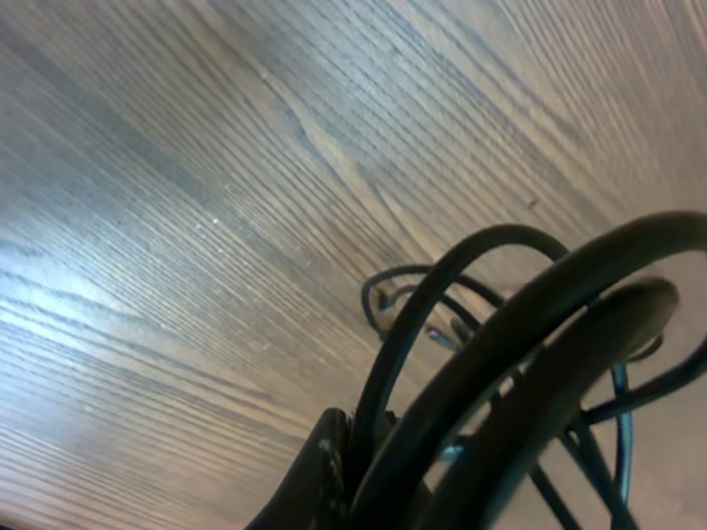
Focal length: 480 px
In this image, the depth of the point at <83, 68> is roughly 23.9 cm.
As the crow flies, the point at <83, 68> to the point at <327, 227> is 15.5 cm.
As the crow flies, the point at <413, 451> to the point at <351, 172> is 24.2 cm.
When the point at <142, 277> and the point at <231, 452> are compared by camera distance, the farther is the point at <231, 452>.
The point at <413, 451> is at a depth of 6.6 cm.
